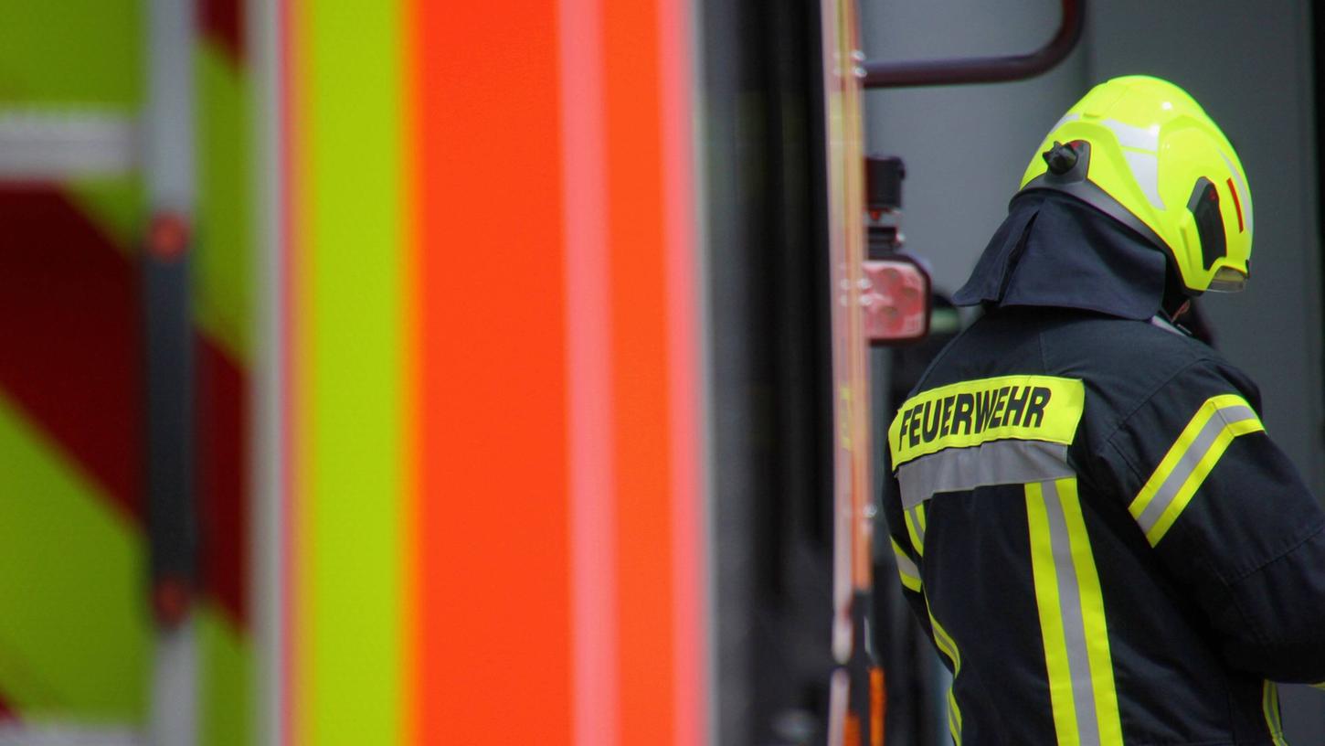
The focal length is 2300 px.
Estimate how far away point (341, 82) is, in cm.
172.8
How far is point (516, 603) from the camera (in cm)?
172.2
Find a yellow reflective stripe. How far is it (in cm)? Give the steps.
Position in the image: (986, 413)
Endpoints: (888, 431), (1084, 398)
Size in pixels = sqrt((1084 - 888)**2 + (431 - 398)**2) = 199 px
Physical size ~ 24.9 cm
Distance = focal length * physical size / size in pixels = 2300 * 24.9 / 199 = 287.8 cm
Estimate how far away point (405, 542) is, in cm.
171.9
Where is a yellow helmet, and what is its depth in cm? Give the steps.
Position in the image: (1154, 176)
Endpoints: (1072, 108), (1250, 256)
Size in pixels = sqrt((1250 - 1072)**2 + (256 - 108)**2) = 231 px
Physical size ~ 29.9 cm
Distance = focal length * physical size / size in pixels = 2300 * 29.9 / 231 = 297.7 cm
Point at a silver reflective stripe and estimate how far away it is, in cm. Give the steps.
Position in the image: (982, 468)
Endpoints: (897, 481), (1066, 454)
Size in pixels = sqrt((1066 - 897)**2 + (481 - 454)**2) = 171 px
Physical size ~ 21.3 cm
Distance = focal length * physical size / size in pixels = 2300 * 21.3 / 171 = 286.5 cm
